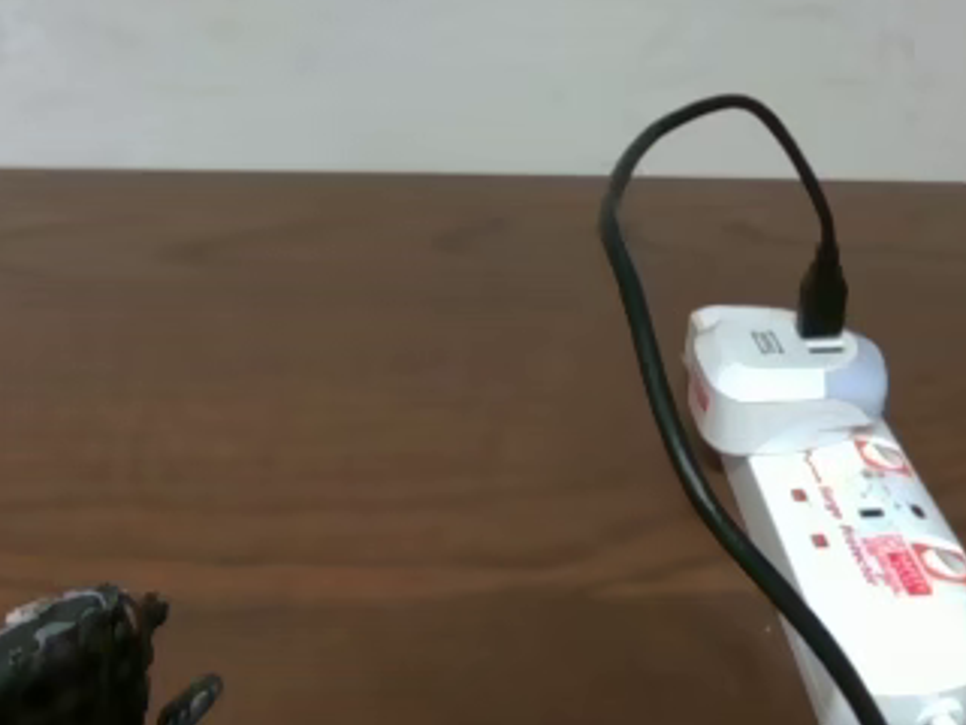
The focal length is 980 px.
The approach depth from the fingertips to the white adapter at (843, 518) is about twenty centimetres.
Measured sideways from the fingers, the position of the white adapter at (843, 518) is eight centimetres to the right.
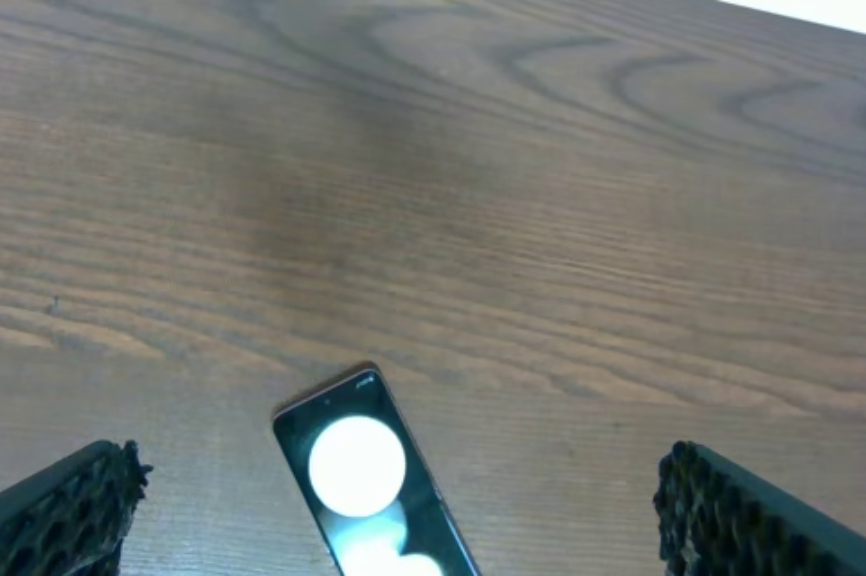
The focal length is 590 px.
The approach depth from the fingertips to the phone at (386, 522) is about seventeen centimetres.
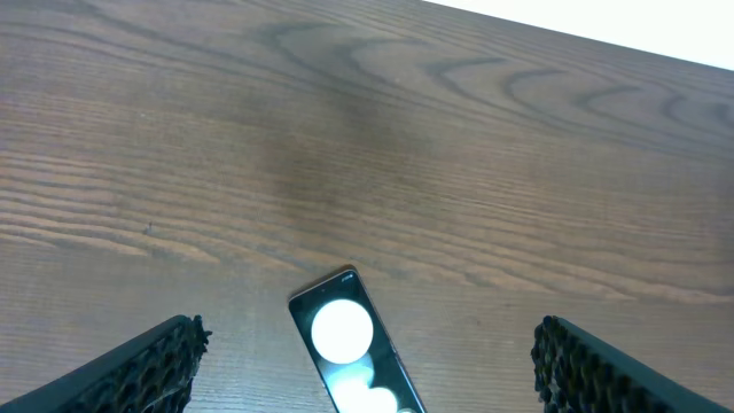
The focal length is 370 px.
The approach depth from the fingertips to the phone at (360, 367) is about seventeen centimetres.
